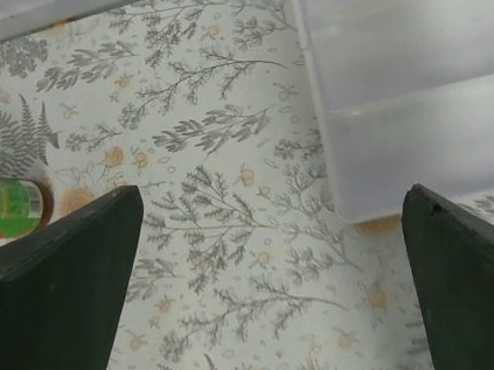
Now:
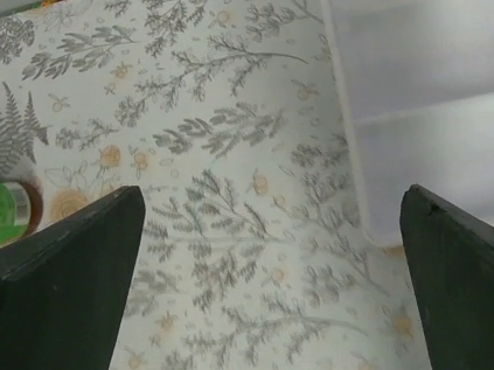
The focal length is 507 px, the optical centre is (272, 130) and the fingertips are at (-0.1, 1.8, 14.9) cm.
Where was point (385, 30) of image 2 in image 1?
[354, 37]
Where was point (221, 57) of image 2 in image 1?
[211, 66]
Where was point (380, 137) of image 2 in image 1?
[351, 130]
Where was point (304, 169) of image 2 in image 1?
[286, 162]
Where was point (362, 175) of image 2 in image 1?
[335, 165]
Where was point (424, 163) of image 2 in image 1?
[391, 153]
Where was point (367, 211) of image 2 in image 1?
[340, 197]
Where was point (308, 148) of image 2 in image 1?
[289, 143]
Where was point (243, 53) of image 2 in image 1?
[231, 61]
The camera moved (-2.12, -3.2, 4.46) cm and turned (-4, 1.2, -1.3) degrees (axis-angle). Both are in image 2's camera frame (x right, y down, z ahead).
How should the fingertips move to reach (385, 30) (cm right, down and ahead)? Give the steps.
Match in image 1: (354, 37)
Lens distortion: small
Corrected for the turn = (354, 37) rotated by (4, -1.2, 1.3) degrees = (347, 2)
Shift in x = 347 − 385 = -38 px
Pixels from centre = 347 − 272 = 75 px
Depth = (focal length × move right − pixels from centre × move ahead) / shift = (507 × (-2.12) − 75 × 4.46) / (-38) = (-1074.84 − 334.5) / (-38) = -1409.34 / (-38) = 37.1 cm
Right of the camera = (x − centre x) × depth / focal length = (385 − 272) × 37.1 / 507 = 8.3 cm
Down from the camera = (y − centre y) × depth / focal length = (30 − 130) × 37.1 / 507 = -7.3 cm
Offset = (right, down, depth) − fingertips = (8.3, -7.3, 37.1) − (-0.1, 1.8, 14.9) = (8.4, -9.1, 22.2) cm
Between the fingers? no
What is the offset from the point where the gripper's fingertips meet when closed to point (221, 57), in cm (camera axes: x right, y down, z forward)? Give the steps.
Match in image 1: (211, 66)
Lens distortion: small
Corrected for the turn = (211, 66) rotated by (4, -1.2, 1.3) degrees = (201, 28)
Shift in y = 28 − 57 = -29 px
Pixels from centre = 28 − 130 = -102 px
Depth = (focal length × move down − pixels from centre × move ahead) / shift = (507 × (-3.2) − (-102) × 4.46) / (-29) = (-1622.4 − (-454.92)) / (-29) = -1167.48 / (-29) = 40.3 cm
Right of the camera = (x − centre x) × depth / focal length = (221 − 272) × 40.3 / 507 = -4.1 cm
Down from the camera = (y − centre y) × depth / focal length = (57 − 130) × 40.3 / 507 = -5.8 cm
Offset = (right, down, depth) − fingertips = (-4.1, -5.8, 40.3) − (-0.1, 1.8, 14.9) = (-4.0, -7.6, 25.4) cm
Between the fingers? no
